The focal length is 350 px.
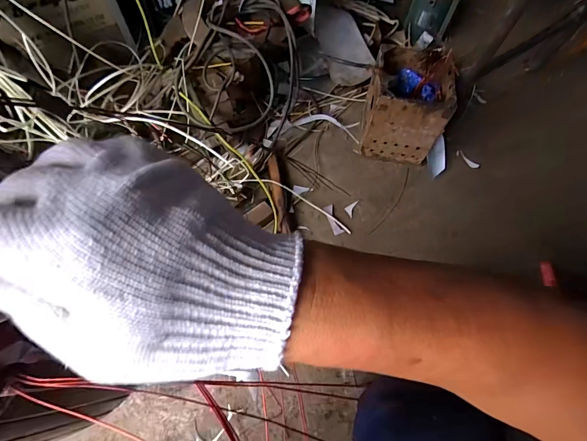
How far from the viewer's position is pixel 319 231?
3.063 ft

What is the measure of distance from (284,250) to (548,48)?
1368mm

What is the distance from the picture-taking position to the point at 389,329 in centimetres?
15.2

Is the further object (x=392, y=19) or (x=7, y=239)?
(x=392, y=19)

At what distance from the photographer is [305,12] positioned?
0.896 meters

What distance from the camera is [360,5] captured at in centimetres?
120.5

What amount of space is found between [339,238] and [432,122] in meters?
0.373

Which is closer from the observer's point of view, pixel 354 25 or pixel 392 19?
pixel 354 25

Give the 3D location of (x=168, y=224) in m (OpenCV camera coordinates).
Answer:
(-0.049, 0.002, 0.134)

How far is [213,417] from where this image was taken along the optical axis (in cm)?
74.8

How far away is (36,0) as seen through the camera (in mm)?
812

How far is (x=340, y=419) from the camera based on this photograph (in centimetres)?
73.2

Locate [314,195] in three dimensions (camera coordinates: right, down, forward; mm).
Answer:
(58, -70, 972)

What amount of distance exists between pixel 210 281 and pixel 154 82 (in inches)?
36.90

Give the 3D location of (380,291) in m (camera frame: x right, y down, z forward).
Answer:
(0.040, 0.033, 0.160)

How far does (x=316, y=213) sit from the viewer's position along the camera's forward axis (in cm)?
94.9

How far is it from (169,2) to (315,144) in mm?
606

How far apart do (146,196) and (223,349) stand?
0.225 ft

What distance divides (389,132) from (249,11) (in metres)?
0.491

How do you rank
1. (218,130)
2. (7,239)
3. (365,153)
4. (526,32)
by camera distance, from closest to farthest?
(7,239) → (218,130) → (365,153) → (526,32)

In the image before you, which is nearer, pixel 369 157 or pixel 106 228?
pixel 106 228

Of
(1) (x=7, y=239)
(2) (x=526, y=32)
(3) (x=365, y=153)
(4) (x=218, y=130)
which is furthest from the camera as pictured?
(2) (x=526, y=32)

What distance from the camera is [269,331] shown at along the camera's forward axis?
14.2 centimetres
